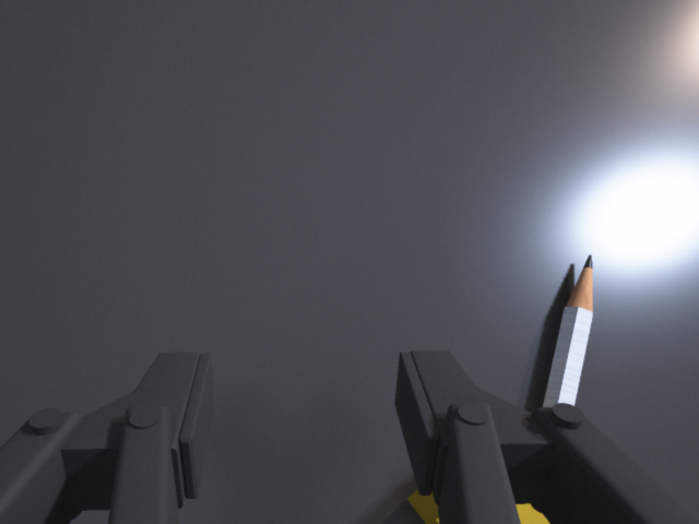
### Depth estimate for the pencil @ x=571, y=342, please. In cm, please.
~20.4cm.

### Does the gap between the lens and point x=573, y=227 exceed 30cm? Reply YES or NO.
NO.

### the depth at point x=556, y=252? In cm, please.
~22.3cm.

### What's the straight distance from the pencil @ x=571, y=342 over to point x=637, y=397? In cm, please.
~3.6cm.

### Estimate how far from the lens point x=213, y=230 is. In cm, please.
~20.6cm.

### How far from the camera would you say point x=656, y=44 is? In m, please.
~0.256m.

